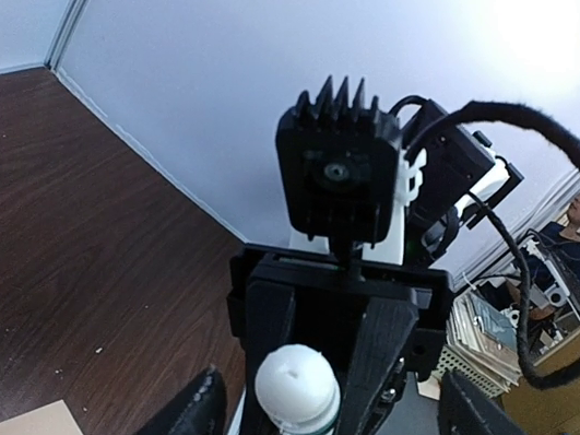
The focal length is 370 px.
**Lateral shift needed to align the end effector with the white cap at 298,392?**
Something like 0.8 centimeters to the left.

